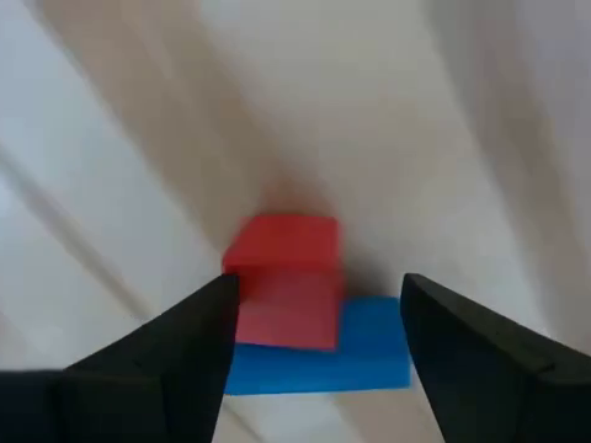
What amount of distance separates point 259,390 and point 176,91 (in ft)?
0.289

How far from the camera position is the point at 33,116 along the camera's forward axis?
0.371 feet

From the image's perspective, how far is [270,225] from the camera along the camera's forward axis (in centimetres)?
12.2

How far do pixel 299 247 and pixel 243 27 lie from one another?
0.060m

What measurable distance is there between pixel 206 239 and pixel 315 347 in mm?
50

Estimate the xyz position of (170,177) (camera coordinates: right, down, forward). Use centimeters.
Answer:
(-3.9, -1.3, 12.3)

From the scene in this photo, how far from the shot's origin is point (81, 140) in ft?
0.383

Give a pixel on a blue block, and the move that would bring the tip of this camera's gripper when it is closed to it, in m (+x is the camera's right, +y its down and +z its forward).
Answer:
[360, 351], offset (0.011, 0.019, 0.007)

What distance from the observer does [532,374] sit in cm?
6.0

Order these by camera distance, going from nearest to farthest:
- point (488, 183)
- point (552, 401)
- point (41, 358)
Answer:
point (552, 401)
point (488, 183)
point (41, 358)

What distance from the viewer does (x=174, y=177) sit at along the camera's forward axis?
12.3 cm

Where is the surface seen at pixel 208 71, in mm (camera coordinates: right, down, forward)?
(-24, -41, 110)

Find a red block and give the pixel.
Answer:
(282, 277)

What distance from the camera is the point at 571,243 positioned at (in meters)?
0.137

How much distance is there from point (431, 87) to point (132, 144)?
88 mm

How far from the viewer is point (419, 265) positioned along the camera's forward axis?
139mm

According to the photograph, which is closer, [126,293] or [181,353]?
[181,353]

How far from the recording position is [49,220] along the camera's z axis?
5.03 inches

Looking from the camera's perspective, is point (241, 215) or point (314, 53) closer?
point (314, 53)
